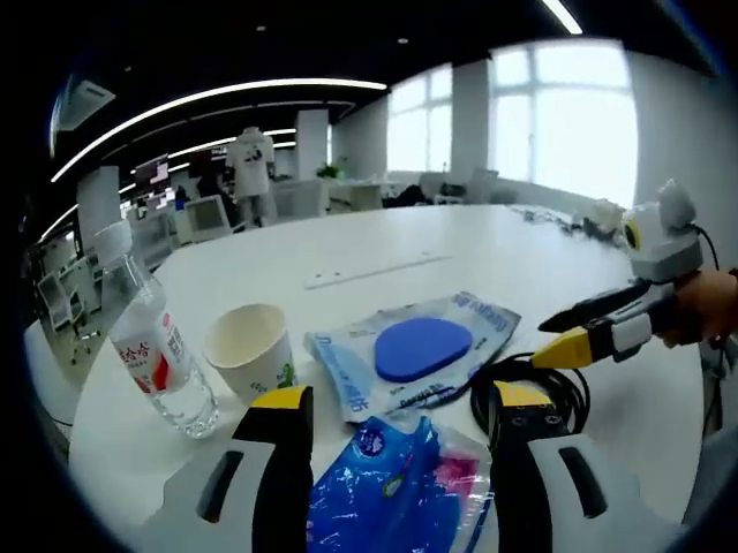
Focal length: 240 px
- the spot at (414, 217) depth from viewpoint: 0.893 metres
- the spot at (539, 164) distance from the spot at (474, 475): 2.676 metres
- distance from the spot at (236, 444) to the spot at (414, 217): 0.899 metres
